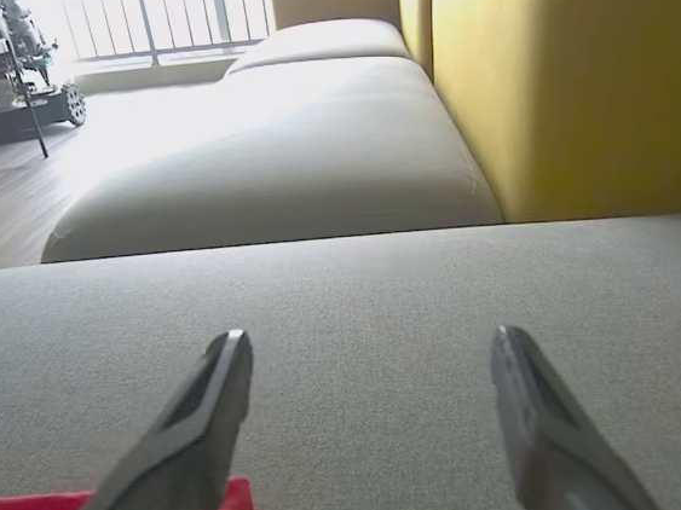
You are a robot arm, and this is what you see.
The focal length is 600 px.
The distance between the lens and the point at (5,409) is 13 inches.
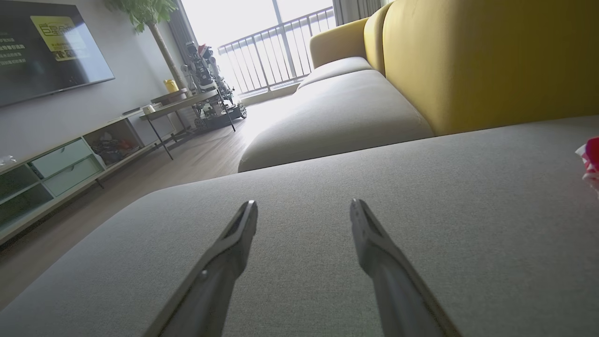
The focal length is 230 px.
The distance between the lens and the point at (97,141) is 88 inches.
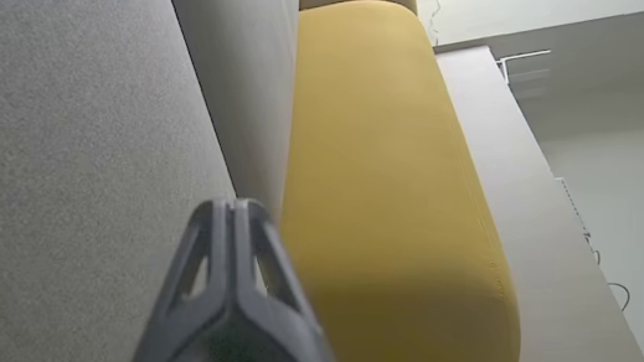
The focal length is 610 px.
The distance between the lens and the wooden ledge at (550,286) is 49 inches.
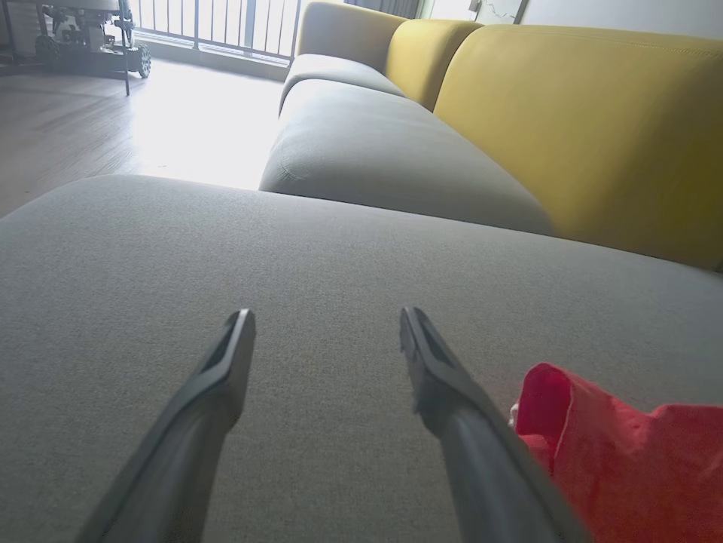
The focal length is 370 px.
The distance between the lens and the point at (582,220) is 29 inches.
